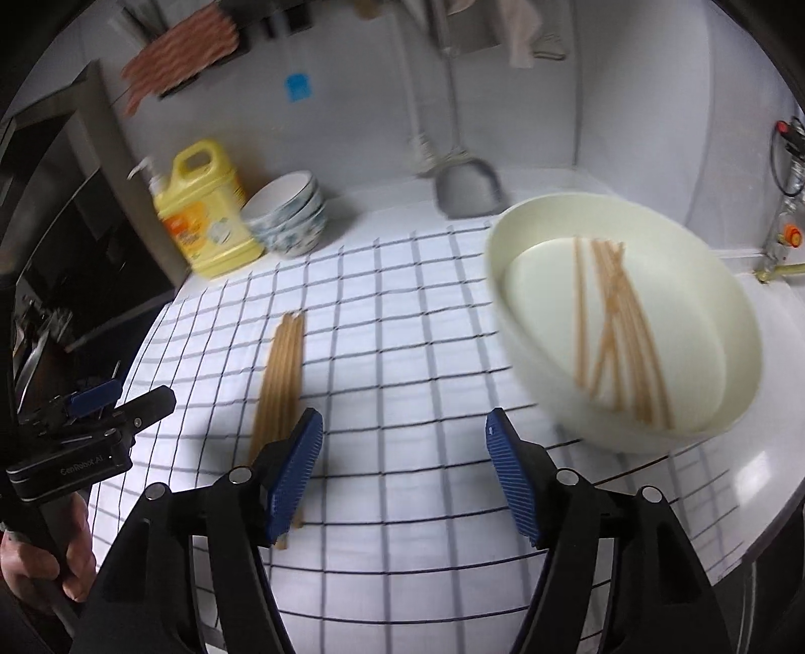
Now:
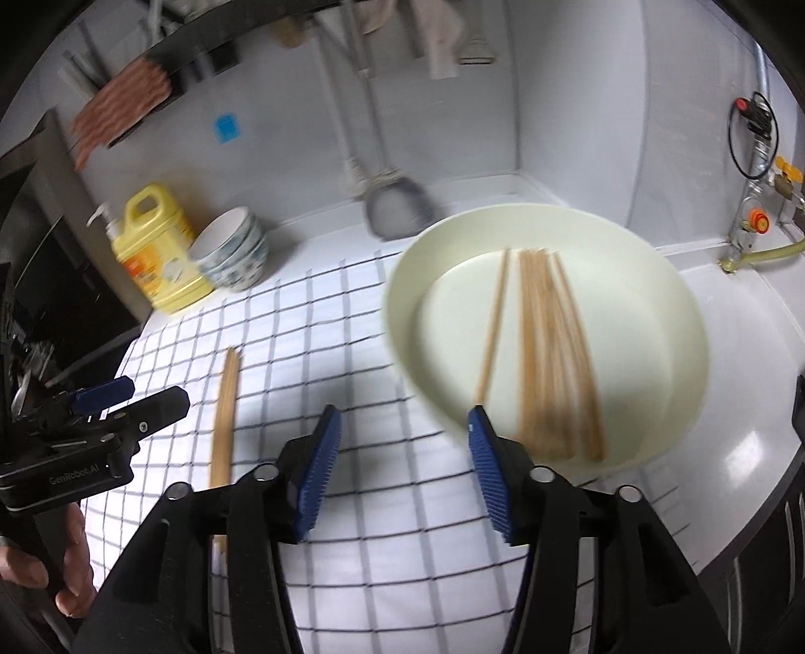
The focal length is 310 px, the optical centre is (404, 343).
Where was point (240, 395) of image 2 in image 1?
[299, 362]
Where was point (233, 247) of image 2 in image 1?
[295, 209]
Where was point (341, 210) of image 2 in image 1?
[405, 185]
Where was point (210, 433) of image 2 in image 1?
[256, 402]
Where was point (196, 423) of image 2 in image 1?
[244, 392]
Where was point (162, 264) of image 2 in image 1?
[208, 223]
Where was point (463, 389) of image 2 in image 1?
[553, 363]
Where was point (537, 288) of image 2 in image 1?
[610, 275]
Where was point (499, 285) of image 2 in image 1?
[576, 270]
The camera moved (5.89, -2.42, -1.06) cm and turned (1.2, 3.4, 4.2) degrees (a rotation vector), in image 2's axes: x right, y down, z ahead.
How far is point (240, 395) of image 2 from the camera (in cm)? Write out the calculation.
In image 1: (299, 362)
Lens distortion: too large to triangulate
Depth ~ 30.5 cm
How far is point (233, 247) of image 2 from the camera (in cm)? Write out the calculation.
In image 1: (295, 209)
Lens distortion: too large to triangulate
Depth ~ 36.2 cm
